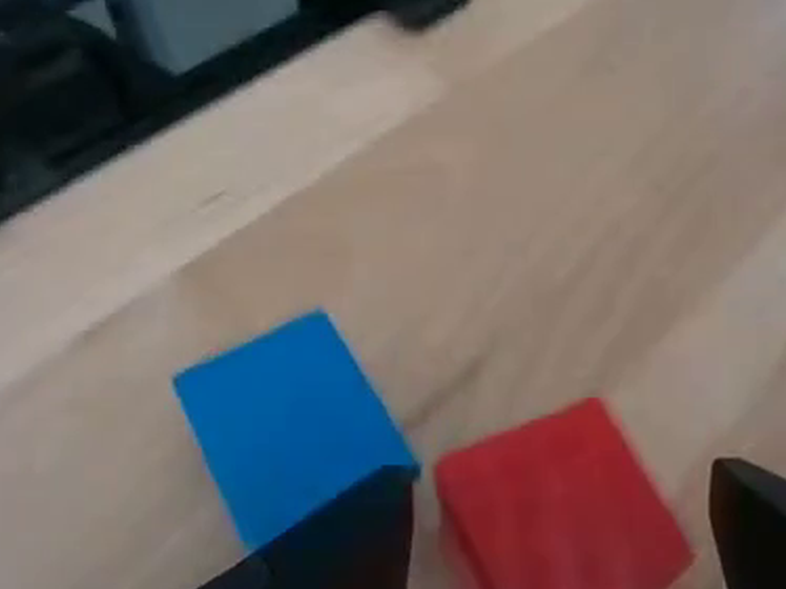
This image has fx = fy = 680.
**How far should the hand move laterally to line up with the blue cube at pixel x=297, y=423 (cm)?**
4.3 to the left

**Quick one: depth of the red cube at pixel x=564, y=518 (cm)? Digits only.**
9.8

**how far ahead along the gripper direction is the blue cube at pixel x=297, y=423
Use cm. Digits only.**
0.8

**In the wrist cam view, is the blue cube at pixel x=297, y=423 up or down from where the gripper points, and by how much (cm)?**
0.8 up

